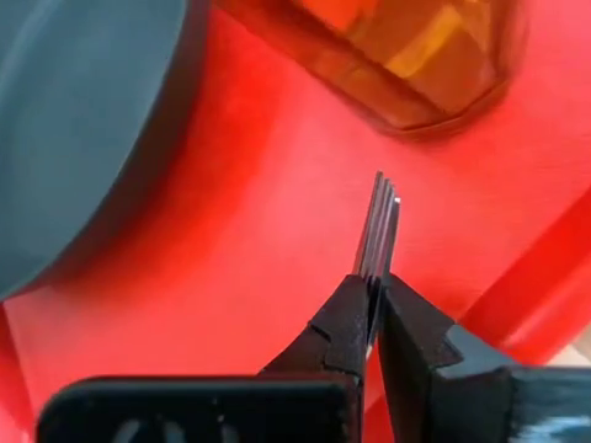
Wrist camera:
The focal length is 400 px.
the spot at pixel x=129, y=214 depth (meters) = 0.180
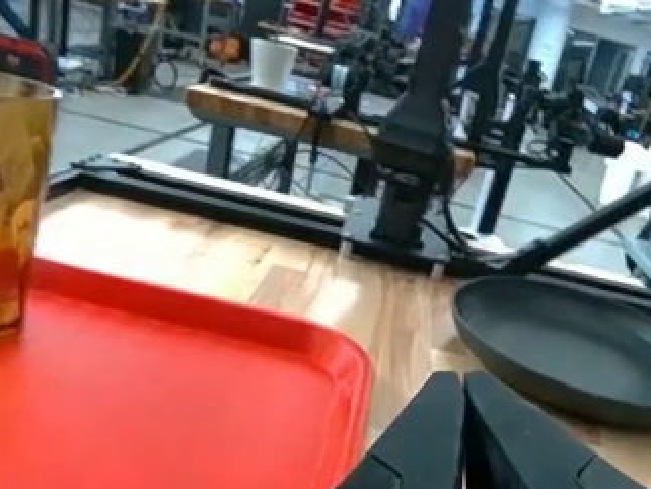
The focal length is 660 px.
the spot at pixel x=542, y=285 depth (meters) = 0.709
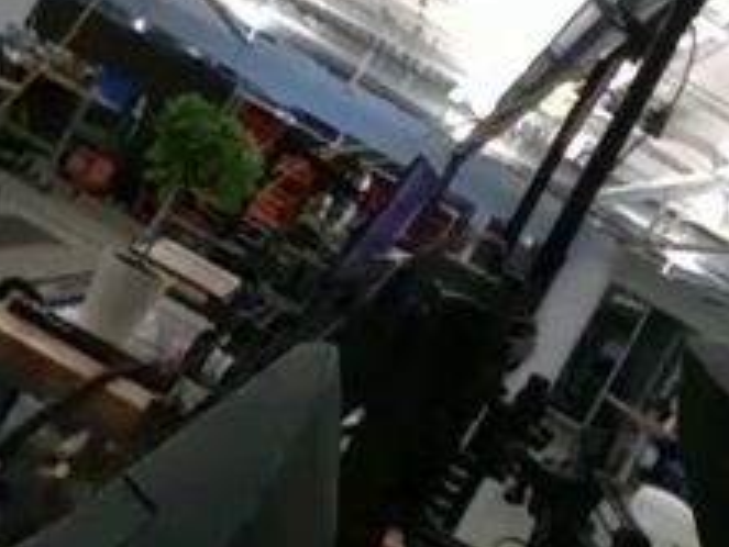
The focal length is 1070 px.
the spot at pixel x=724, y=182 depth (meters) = 5.443
